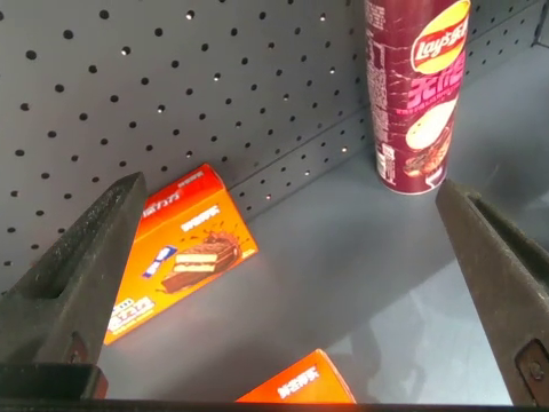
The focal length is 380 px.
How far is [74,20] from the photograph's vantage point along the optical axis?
0.221 metres

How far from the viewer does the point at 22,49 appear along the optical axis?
217mm

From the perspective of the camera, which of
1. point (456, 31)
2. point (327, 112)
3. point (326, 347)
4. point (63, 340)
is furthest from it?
point (327, 112)

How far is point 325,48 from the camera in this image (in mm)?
325

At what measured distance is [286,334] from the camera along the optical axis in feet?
1.062

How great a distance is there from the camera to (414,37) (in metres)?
0.252

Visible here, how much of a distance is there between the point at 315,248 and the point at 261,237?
59 mm

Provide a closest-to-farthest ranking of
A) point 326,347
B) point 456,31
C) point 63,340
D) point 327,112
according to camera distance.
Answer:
point 63,340 → point 456,31 → point 326,347 → point 327,112

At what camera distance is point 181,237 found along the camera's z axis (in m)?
0.319

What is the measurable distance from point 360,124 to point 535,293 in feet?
1.116

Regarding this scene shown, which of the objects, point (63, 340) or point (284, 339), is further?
point (284, 339)

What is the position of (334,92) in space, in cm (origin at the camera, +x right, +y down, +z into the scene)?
(5.7, -10.9, 35.9)

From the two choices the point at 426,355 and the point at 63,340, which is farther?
the point at 426,355

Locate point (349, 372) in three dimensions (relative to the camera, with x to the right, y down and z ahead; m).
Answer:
(0.059, 0.129, 0.292)

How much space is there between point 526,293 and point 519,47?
48.9cm

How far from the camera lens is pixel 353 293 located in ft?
1.092

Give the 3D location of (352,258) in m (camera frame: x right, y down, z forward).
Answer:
(0.074, 0.048, 0.355)

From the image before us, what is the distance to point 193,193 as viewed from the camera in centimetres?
31.3

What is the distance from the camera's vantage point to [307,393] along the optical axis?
0.648ft

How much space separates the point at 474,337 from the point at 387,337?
2.49 inches

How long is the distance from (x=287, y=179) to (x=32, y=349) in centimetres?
34.3

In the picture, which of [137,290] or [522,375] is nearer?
[522,375]

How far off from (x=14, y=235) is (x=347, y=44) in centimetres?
31.9
